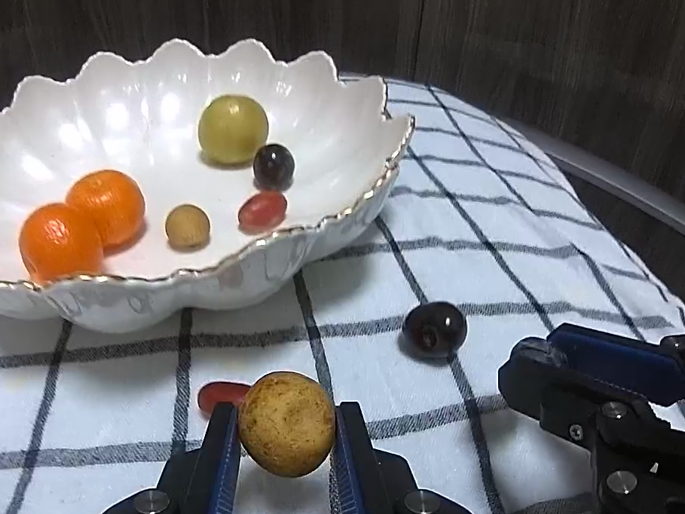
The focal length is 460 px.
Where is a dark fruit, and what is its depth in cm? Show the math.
Location: (435, 327)
Edges: (434, 302), (434, 359)
Span in the image = 359 - 302 = 57 px
Physical span ~ 2.4 cm
Distance = focal length * physical span / span in the image = 460 * 2.4 / 57 = 19.4 cm
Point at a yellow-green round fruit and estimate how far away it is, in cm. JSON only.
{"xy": [234, 126], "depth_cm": 27.7}
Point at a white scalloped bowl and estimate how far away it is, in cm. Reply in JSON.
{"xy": [125, 117], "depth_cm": 32.0}
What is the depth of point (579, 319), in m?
0.21
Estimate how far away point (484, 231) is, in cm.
26.2
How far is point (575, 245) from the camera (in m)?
0.25
